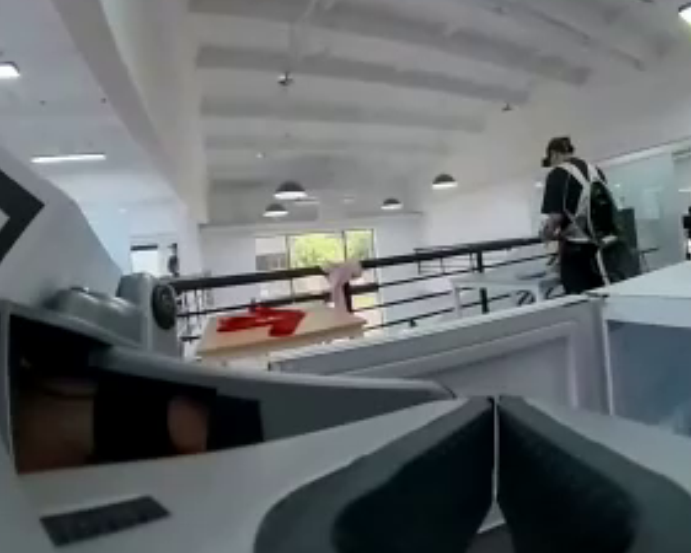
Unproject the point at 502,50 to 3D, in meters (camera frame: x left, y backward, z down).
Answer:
(-1.714, -3.638, -2.726)

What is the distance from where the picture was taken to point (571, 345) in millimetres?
367

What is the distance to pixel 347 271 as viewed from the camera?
10.385ft

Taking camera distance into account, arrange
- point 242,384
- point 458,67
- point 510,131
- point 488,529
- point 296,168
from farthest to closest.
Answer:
point 296,168 → point 510,131 → point 458,67 → point 488,529 → point 242,384

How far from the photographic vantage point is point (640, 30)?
9.017 feet

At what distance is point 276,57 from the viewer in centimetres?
388.6

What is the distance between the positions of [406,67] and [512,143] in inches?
75.03

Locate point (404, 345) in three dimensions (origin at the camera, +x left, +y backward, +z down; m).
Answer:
(-0.054, -0.359, 0.067)

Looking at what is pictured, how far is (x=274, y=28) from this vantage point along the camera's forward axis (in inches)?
134.68

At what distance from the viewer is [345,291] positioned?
10.620ft

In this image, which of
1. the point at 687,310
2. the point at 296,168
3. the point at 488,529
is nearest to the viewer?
the point at 687,310

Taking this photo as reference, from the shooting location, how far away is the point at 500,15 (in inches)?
113.20

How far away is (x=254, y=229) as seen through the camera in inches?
224.54

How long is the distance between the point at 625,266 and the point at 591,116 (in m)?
3.60

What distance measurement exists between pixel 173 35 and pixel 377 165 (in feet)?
10.72

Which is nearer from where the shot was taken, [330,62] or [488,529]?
[488,529]

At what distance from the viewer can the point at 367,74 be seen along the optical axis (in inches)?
162.80

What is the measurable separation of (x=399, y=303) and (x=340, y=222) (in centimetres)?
181.8

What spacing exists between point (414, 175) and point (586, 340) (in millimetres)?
5245

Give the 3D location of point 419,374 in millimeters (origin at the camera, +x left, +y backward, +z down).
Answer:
(-68, -363, 97)

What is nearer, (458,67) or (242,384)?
(242,384)

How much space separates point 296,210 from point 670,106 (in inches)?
213.26

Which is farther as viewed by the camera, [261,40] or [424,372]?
[261,40]
